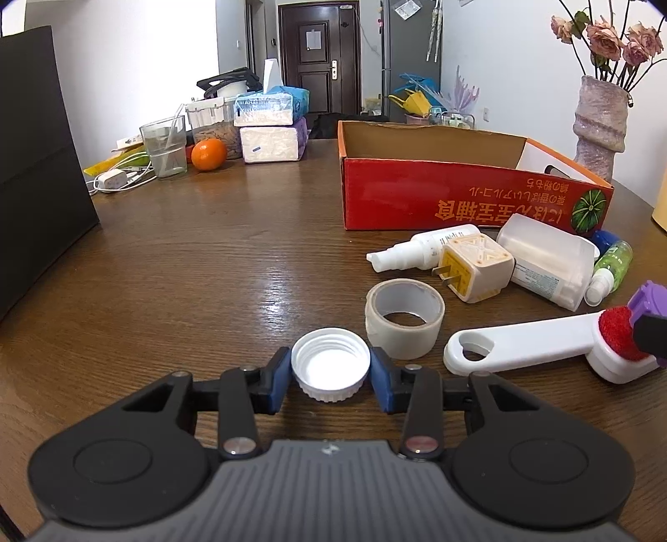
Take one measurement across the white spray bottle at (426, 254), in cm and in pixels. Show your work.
Physical span ≈ 2.9 cm
Edges: (418, 233), (432, 268)
Span in pixels = √((432 − 418)² + (268 − 233)²) = 38 px
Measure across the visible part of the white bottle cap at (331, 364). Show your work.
Physical span ≈ 3.8 cm
Edges: (331, 327), (331, 402)
Span in pixels = 402 − 327 = 75 px
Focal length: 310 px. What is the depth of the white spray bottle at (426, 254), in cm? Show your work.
Distance = focal length × physical span ÷ span in pixels = 310 × 2.9 ÷ 38 = 23.7 cm
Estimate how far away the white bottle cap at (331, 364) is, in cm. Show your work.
Distance = focal length × physical span ÷ span in pixels = 310 × 3.8 ÷ 75 = 15.7 cm
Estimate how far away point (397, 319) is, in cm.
19.9
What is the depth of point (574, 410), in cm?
12.8
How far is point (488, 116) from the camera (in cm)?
156.2
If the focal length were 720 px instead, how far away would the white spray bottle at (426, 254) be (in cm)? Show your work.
Distance = focal length × physical span ÷ span in pixels = 720 × 2.9 ÷ 38 = 54.9 cm
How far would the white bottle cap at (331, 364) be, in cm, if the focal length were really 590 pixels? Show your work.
Distance = focal length × physical span ÷ span in pixels = 590 × 3.8 ÷ 75 = 29.9 cm
